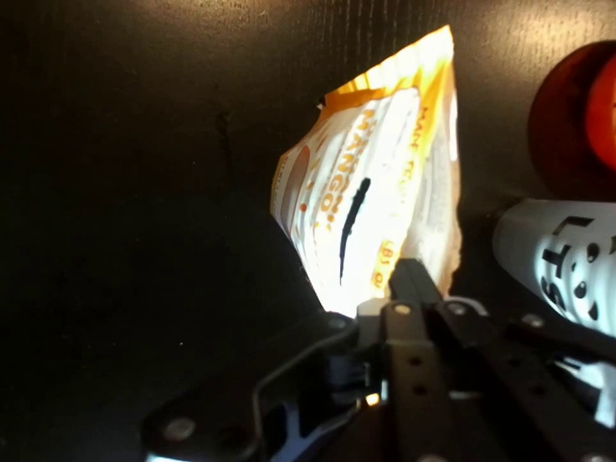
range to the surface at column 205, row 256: 33.9 centimeters
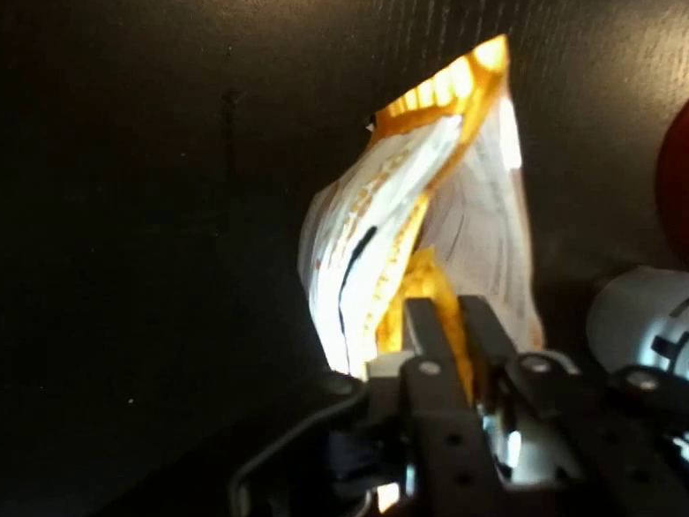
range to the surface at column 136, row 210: 32.7 centimeters
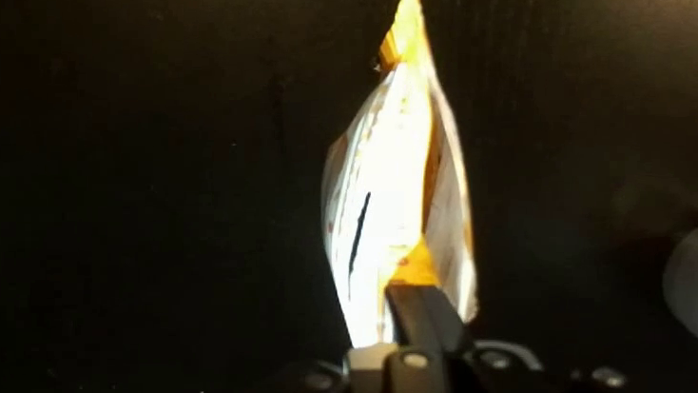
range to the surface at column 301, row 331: 35.9 centimeters
